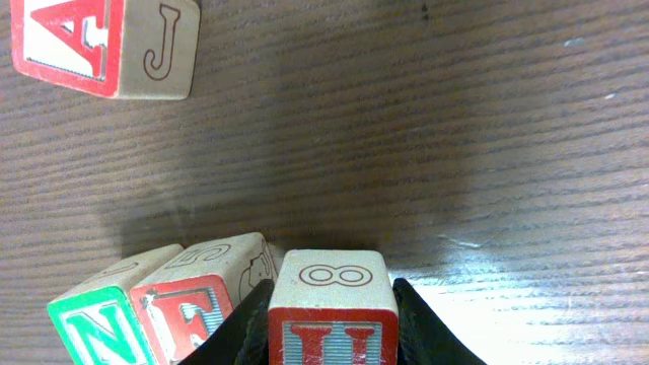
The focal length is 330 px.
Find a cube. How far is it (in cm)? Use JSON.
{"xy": [332, 309], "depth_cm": 7.2}
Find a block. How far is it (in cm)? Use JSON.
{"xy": [109, 49], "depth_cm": 7.6}
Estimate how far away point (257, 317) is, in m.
0.07
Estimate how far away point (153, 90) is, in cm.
9.0
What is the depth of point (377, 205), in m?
0.10
